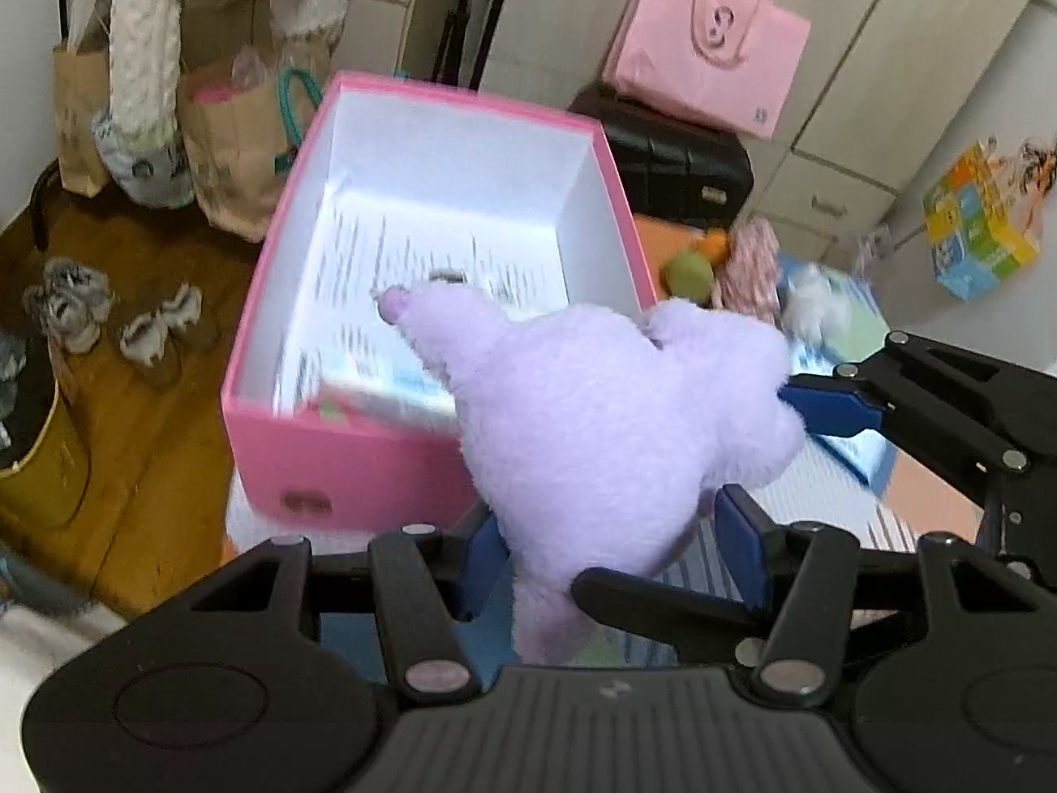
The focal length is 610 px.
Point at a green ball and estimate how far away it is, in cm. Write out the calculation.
Location: (687, 274)
Opposite edges: (664, 267), (713, 283)
Size in the image = sqrt((713 - 664)^2 + (283 - 267)^2) = 52 px
Real size ≈ 4.3 cm
Distance = focal length * real size / size in the image = 610 * 4.3 / 52 = 50.4 cm
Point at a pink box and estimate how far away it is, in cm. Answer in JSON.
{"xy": [412, 178], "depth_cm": 43.2}
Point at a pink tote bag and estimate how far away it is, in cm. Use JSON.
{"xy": [701, 47], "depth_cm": 93.7}
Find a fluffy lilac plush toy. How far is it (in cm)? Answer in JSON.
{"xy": [602, 424], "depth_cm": 13.2}
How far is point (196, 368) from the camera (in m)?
0.949
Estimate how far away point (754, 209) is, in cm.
136.2
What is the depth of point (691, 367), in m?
0.156
